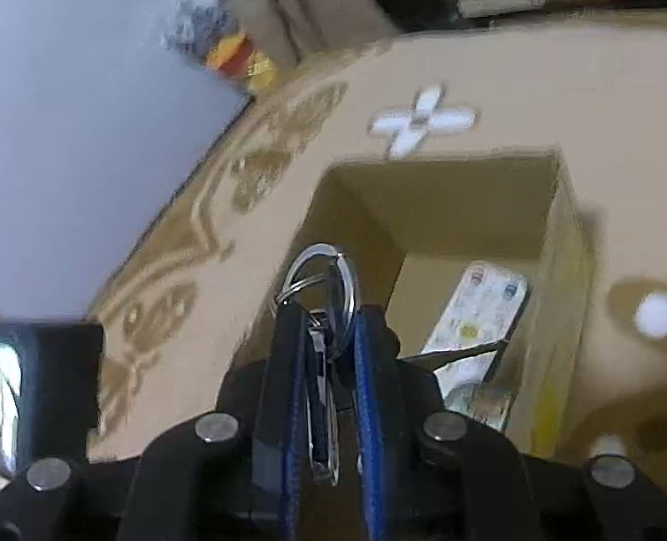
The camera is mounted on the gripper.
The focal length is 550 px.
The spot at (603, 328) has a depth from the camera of 29 centimeters.
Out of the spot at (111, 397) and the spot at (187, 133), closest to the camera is the spot at (111, 397).
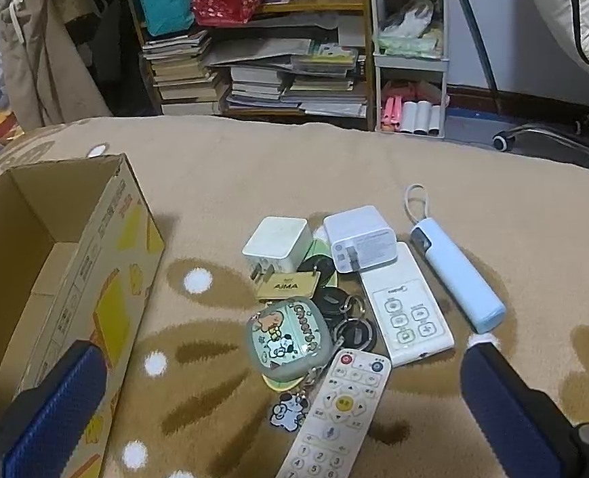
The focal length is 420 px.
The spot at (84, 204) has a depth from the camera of 35 centimeters.
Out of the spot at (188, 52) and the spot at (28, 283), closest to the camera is the spot at (28, 283).
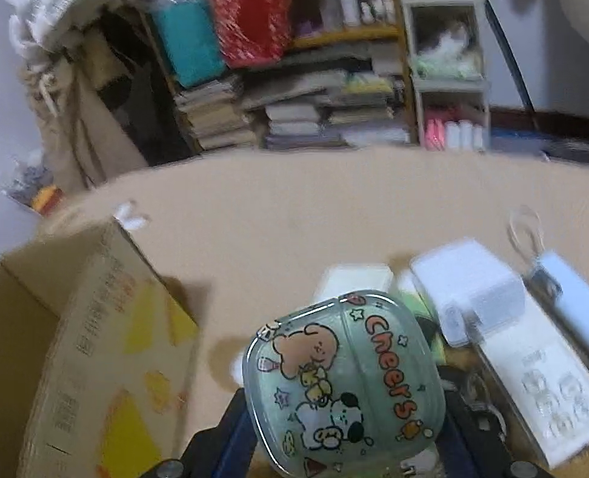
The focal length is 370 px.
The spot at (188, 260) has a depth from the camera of 33 centimeters.
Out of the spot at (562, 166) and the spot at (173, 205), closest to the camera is the spot at (562, 166).
